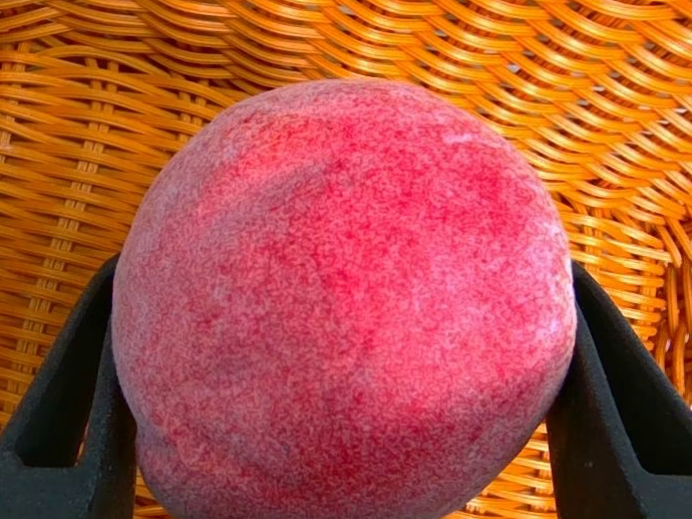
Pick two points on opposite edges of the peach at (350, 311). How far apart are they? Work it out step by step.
True size ≈ 6.4 cm
Opposite edges: (114, 346), (570, 280)
Apparent size = √((570 − 114)² + (346 − 280)²) = 461 px
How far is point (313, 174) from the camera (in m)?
0.082
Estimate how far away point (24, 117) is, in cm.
18.3
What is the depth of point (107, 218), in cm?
18.8
